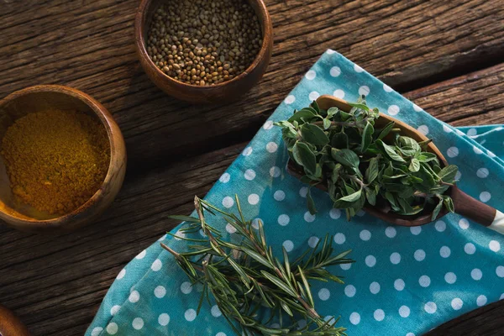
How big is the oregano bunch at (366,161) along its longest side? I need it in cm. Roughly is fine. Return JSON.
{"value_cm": 13}
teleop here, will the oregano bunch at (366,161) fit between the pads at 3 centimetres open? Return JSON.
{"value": false}
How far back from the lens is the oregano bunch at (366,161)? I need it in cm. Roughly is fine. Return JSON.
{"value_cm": 53}
